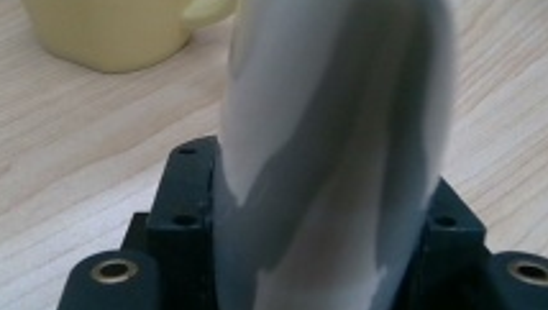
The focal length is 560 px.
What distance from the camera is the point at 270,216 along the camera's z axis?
0.222ft

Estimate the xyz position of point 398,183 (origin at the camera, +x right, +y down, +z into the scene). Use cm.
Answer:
(1.4, 0.3, 6.5)

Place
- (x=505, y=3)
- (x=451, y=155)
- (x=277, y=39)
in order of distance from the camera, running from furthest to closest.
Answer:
(x=505, y=3) > (x=451, y=155) > (x=277, y=39)

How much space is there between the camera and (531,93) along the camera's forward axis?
247 millimetres

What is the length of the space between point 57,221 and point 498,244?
15.1 centimetres

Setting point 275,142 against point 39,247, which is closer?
point 275,142

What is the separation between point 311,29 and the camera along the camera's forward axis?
0.177 feet

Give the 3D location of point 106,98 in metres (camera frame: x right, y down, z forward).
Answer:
(-0.068, -0.023, 0.219)

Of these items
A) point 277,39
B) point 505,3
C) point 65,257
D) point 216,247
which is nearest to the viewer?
point 277,39

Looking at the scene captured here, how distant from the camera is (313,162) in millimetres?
62

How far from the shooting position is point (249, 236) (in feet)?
0.234

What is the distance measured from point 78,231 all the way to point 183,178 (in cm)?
10.3

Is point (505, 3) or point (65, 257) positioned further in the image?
point (505, 3)

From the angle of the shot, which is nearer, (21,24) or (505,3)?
(21,24)

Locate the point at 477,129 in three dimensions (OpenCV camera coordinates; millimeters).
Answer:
(82, -10, 230)

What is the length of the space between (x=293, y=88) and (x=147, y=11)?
16.2 centimetres

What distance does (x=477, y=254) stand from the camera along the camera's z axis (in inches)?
3.15

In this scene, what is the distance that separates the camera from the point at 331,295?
7.4 cm

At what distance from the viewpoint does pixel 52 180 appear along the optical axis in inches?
7.57

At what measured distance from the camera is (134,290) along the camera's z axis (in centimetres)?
6.8

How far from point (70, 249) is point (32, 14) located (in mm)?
97

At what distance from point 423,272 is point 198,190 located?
1.43 inches
